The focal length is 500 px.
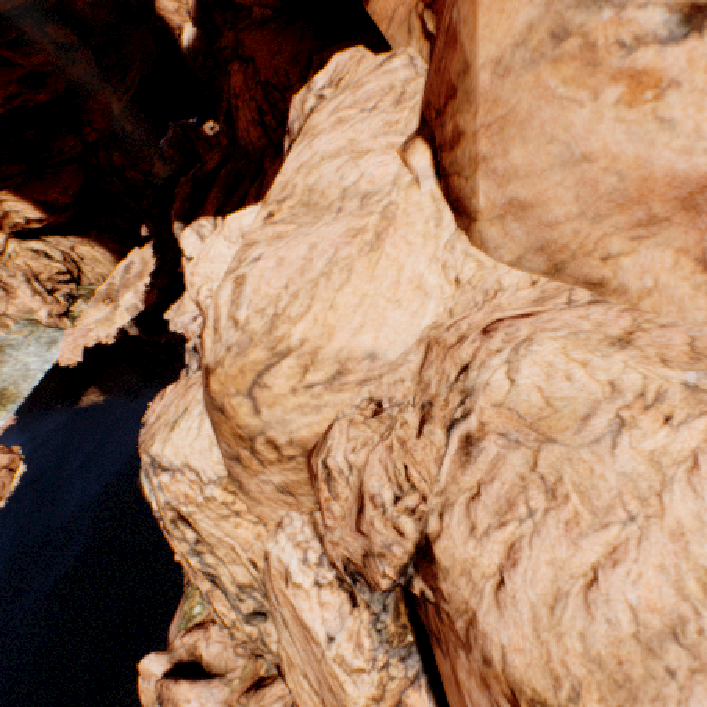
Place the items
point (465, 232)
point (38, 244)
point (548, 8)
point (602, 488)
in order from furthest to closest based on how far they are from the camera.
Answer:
point (38, 244)
point (465, 232)
point (548, 8)
point (602, 488)

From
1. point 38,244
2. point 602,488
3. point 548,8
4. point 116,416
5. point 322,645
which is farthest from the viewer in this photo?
point 38,244

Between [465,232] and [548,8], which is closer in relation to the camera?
[548,8]

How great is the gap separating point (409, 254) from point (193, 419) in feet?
14.8

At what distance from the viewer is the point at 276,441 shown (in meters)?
6.13

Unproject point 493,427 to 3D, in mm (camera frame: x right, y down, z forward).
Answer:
(1150, 612, 3934)

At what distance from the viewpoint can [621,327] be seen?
14.2 ft

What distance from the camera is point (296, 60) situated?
16708 millimetres

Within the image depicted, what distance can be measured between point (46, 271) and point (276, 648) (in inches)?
1256

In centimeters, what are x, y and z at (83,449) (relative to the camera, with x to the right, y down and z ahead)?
(-1131, 421, 2250)

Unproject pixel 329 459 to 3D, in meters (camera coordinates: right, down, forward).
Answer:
(-0.23, 1.13, 5.24)

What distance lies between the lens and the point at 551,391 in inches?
151

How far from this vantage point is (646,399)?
3405 millimetres

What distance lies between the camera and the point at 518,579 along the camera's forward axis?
10.5 ft

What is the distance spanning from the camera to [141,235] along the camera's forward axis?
39.8 meters

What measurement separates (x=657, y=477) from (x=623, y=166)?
2.95 meters

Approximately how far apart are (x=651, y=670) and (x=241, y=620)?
844cm

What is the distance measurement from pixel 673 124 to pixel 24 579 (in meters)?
22.0

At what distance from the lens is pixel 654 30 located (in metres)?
4.10

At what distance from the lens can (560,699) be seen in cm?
268

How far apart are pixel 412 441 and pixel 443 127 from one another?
3.96 meters

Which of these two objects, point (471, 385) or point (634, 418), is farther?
point (471, 385)

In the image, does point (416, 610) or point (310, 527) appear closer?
point (416, 610)
